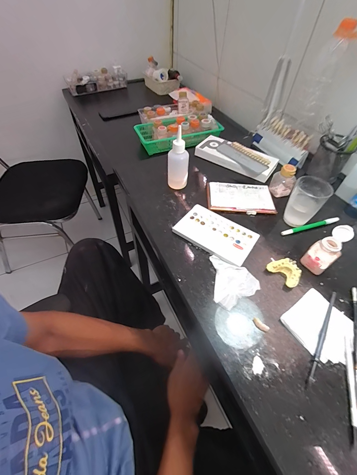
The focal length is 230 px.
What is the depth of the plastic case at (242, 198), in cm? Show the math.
Edges: (207, 196), (273, 201)
Actual span across the line of sight: about 15.8 cm
Apparent span = sqrt((273 - 207)^2 + (201 - 196)^2) = 66 px
Distance = focal length * actual span / apparent span = 230 * 15.8 / 66 = 55.1 cm
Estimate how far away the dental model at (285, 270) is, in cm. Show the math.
Edges: (271, 259), (299, 281)
Actual span across the line of sight: about 6.5 cm
Apparent span = sqrt((299 - 271)^2 + (281 - 259)^2) = 36 px
Distance = focal length * actual span / apparent span = 230 * 6.5 / 36 = 41.5 cm
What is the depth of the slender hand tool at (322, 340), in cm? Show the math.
Edges: (335, 291), (306, 389)
Actual span across the line of sight: about 15.6 cm
Apparent span = sqrt((335 - 306)^2 + (389 - 291)^2) = 102 px
Distance = focal length * actual span / apparent span = 230 * 15.6 / 102 = 35.2 cm
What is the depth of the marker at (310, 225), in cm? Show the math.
Edges: (280, 234), (339, 218)
Actual span across the line of sight: about 13.2 cm
Apparent span = sqrt((339 - 280)^2 + (234 - 218)^2) = 61 px
Distance = focal length * actual span / apparent span = 230 * 13.2 / 61 = 49.8 cm
